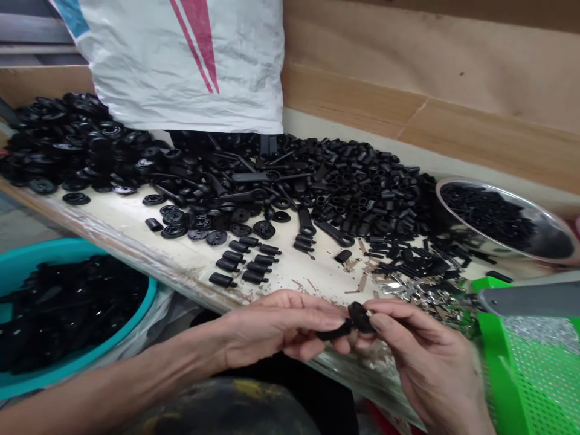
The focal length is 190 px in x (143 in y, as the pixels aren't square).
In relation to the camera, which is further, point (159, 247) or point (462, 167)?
point (462, 167)

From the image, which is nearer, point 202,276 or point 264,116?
point 202,276

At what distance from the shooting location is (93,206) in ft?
1.063

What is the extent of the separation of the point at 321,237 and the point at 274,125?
35.9cm

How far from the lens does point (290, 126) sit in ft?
1.937

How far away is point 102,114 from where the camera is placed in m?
0.345

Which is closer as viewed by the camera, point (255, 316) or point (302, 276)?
point (255, 316)

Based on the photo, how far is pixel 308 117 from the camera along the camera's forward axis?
1.797 feet

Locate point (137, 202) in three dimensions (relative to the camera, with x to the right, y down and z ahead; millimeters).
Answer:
(-287, -37, 342)

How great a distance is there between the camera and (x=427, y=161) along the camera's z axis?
0.505 meters

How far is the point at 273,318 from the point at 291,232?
213 mm

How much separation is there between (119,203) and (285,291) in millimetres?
363

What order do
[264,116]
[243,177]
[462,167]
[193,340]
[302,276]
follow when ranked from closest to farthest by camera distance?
[193,340] < [302,276] < [243,177] < [264,116] < [462,167]

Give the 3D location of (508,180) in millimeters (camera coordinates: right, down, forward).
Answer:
(520, -117, 470)

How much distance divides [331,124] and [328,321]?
0.597 m

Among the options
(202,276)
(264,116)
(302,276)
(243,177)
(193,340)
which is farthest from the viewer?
(264,116)

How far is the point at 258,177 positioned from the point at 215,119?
0.178 meters

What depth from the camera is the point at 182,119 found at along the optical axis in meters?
0.353

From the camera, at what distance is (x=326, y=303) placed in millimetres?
207

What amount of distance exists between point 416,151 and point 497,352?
52.4cm

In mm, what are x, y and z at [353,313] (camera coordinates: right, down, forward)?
(59, 119, 180)

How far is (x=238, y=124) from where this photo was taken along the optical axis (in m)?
0.393

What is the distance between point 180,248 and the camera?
298mm
